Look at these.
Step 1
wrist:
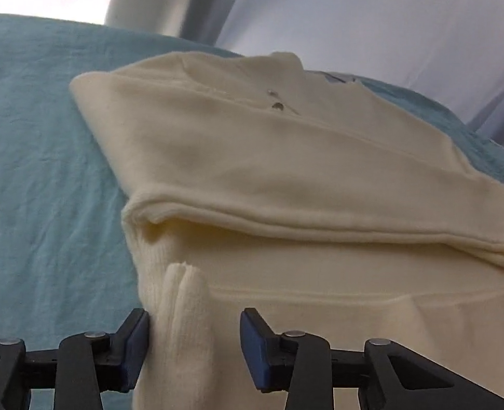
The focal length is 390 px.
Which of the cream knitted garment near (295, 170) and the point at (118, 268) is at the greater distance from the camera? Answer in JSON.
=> {"value": "cream knitted garment near (295, 170)"}
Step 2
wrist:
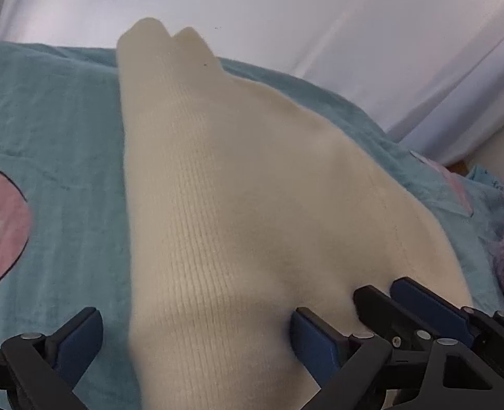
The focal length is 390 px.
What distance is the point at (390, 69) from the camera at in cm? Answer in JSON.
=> {"value_cm": 49.5}
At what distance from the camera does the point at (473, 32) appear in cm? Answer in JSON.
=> {"value_cm": 45.1}
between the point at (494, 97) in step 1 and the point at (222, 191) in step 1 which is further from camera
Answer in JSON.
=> {"value": "point at (494, 97) in step 1"}
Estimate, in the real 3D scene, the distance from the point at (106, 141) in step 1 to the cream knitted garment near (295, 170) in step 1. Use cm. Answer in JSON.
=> {"value_cm": 12.0}
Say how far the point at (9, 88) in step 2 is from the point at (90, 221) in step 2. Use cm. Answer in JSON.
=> {"value_cm": 10.8}
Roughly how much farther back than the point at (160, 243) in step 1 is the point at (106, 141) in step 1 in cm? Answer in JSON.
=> {"value_cm": 2.8}
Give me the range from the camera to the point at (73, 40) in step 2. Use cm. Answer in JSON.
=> {"value_cm": 33.7}
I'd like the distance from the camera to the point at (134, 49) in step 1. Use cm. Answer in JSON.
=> {"value_cm": 31.2}
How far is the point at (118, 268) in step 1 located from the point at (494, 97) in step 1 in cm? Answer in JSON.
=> {"value_cm": 79.2}
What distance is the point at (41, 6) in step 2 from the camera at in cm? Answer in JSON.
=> {"value_cm": 29.1}
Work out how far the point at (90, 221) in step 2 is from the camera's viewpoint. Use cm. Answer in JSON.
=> {"value_cm": 17.9}
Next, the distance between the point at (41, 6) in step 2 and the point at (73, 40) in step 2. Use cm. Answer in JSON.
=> {"value_cm": 5.4}
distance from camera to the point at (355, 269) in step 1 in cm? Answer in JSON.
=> {"value_cm": 23.3}
